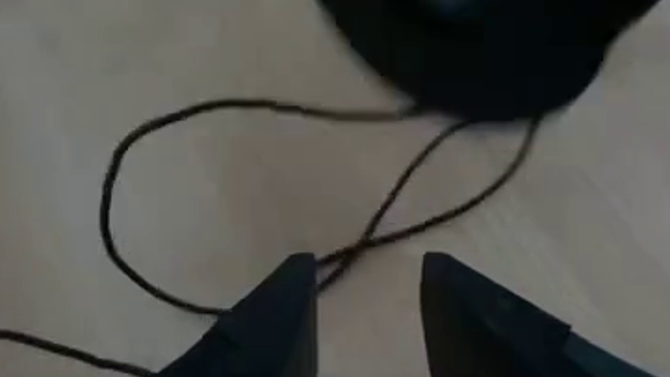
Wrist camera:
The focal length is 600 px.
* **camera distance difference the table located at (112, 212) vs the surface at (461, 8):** 3.5 in
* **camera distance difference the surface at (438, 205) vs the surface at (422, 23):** 3.3 in
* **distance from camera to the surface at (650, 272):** 7.3 in
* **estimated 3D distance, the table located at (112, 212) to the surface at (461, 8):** 5.4 in
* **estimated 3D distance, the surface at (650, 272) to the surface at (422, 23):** 4.8 in
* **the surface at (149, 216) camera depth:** 7.7 in
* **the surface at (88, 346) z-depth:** 7.0 in
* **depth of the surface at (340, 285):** 7.3 in
